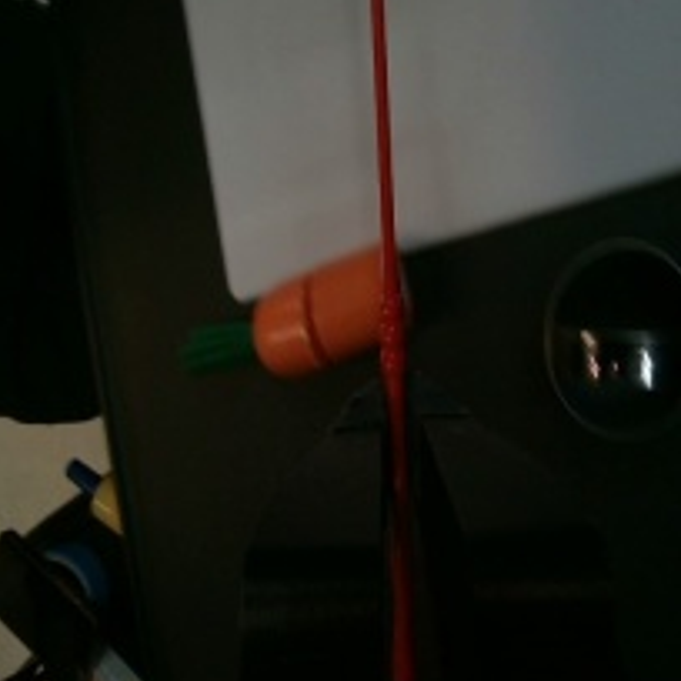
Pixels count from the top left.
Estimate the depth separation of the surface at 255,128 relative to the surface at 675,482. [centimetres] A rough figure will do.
7 cm
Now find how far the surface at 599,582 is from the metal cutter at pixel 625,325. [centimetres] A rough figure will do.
17 cm
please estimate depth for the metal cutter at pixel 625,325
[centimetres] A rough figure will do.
21 cm
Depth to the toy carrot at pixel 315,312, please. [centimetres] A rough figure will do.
25 cm
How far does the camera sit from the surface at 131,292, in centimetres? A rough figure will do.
33 cm
